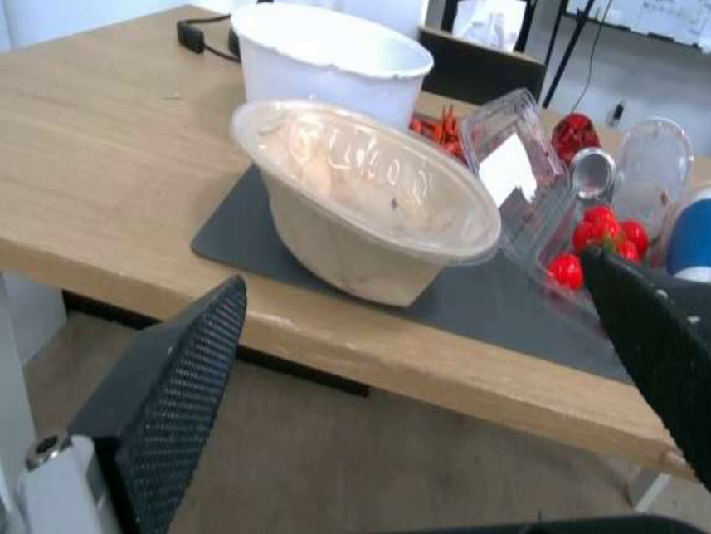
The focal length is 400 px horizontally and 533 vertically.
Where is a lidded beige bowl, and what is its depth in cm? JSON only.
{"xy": [361, 193], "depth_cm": 33.2}
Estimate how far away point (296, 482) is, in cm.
94.2
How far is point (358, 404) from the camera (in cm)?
112.8
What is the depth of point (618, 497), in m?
1.092
